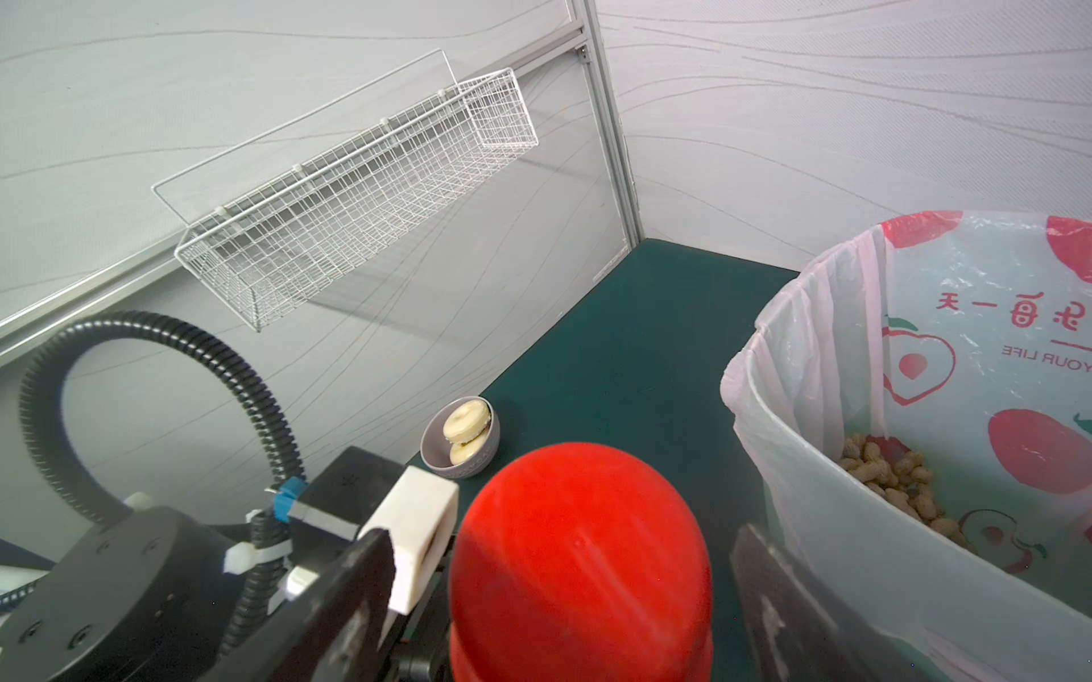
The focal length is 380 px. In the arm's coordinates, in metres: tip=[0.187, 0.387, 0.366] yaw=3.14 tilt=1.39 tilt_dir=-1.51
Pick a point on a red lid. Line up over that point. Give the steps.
Red lid: pixel (582, 555)
Going straight down, the gripper lands at: (561, 550)
Gap right in the picture ≈ 0.007 m
Gap up in the picture ≈ -0.003 m
Picture right, in the arm's axes = (cos(yaw), sin(yaw)) = (cos(3.14), sin(3.14)) = (-1.000, 0.002)
Picture up, in the arm's axes = (-sin(yaw), cos(yaw)) = (-0.002, -1.000)
Move = gap right × picture right + gap up × picture up = 0.007 × (-1.000, 0.002) + (-0.003) × (-0.002, -1.000) = (-0.007, 0.003) m
Target = tip + move = (0.187, 0.387) + (-0.007, 0.003) = (0.180, 0.390) m
Length of the move = √((-0.007)² + 0.003²) = 0.008 m
Already lined up (within 0.02 m)? 0.008 < 0.02, so yes
